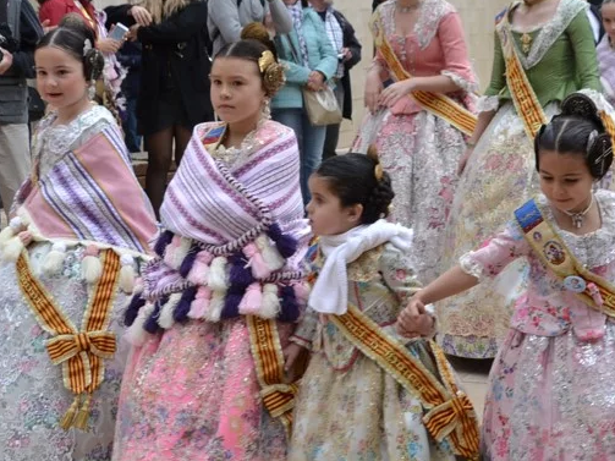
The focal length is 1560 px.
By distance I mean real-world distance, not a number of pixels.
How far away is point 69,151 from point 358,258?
1173mm

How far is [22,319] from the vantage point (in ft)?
16.6

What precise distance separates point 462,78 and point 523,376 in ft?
10.1

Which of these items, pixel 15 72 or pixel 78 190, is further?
pixel 15 72

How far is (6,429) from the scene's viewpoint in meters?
5.00

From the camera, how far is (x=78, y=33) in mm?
5301

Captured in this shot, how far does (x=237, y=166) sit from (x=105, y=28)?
220 inches

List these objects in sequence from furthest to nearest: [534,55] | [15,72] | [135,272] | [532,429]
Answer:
1. [15,72]
2. [534,55]
3. [135,272]
4. [532,429]

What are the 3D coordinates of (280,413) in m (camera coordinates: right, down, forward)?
(-0.08, 0.54, 4.64)

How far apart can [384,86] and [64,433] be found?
312 centimetres

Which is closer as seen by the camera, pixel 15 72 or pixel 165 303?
pixel 165 303

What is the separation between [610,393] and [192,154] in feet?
5.00

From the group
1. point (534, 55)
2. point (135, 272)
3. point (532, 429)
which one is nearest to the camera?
point (532, 429)

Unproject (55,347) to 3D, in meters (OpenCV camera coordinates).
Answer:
(-0.80, 0.37, 4.99)

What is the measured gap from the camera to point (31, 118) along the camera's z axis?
31.0 ft

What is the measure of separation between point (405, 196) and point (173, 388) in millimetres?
2768

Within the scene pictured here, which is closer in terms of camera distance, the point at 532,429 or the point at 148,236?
the point at 532,429

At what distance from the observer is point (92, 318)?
199 inches

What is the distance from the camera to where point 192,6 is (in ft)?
32.7

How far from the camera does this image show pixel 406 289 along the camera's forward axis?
14.8ft

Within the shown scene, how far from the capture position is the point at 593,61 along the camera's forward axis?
6.69 m

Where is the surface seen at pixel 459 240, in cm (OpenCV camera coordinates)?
(67, 4, 692)

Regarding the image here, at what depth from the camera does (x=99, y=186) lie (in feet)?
16.9
